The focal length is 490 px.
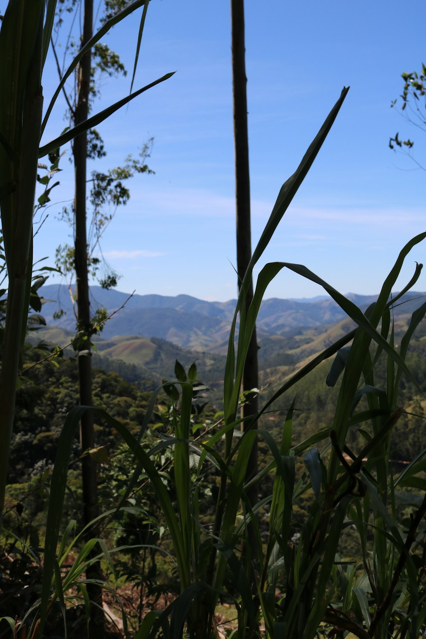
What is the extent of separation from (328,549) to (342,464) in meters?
0.06

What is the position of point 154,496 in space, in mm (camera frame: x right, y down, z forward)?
(-167, 505, 1406)

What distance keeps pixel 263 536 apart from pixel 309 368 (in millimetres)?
6745

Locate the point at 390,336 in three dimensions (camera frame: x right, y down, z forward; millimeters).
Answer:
(158, 15, 438)

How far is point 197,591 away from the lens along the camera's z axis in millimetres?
360

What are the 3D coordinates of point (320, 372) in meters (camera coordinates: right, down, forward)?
(10.92, 5.36, 50.22)

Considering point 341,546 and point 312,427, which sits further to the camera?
point 312,427

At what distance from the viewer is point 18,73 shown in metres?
0.33

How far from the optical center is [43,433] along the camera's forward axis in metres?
7.43

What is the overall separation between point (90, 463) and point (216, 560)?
2.25 metres

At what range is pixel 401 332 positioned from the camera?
195 feet

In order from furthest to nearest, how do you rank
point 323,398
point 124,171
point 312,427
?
point 323,398, point 312,427, point 124,171

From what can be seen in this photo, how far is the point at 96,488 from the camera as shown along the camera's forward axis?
320 centimetres

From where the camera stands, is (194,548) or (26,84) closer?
(26,84)

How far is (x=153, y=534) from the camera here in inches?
62.2

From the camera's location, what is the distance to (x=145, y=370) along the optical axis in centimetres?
6259

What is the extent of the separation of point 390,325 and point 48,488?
1.35m

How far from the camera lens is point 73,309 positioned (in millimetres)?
2936

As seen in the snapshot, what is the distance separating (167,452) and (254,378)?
1264mm

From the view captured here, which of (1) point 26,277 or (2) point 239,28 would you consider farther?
(2) point 239,28

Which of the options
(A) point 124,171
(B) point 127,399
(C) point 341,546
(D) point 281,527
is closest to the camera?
(D) point 281,527

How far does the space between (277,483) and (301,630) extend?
113 millimetres

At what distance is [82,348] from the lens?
6.40ft
